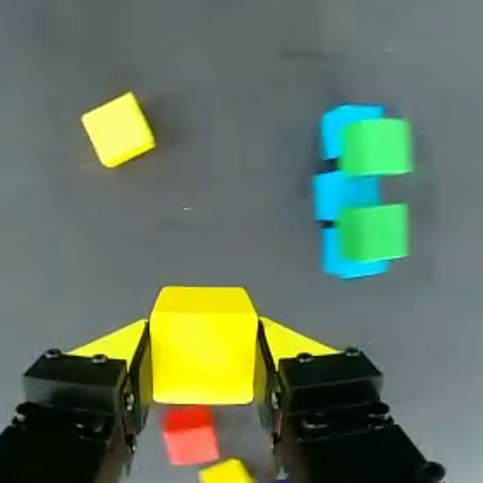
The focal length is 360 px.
Width of the yellow cube near [119, 131] please.

1.2 in

How far into the scene is the green cube near [370, 231], counting from the camera?

7.0 in

Say the depth of the yellow cube near [119, 131].

7.4 in

